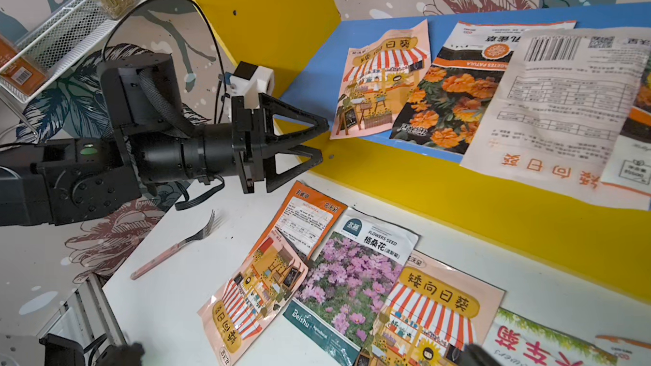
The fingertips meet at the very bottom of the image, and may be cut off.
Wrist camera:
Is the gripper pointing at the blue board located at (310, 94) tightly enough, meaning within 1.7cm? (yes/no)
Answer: No.
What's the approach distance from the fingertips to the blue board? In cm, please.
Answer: 39.8cm.
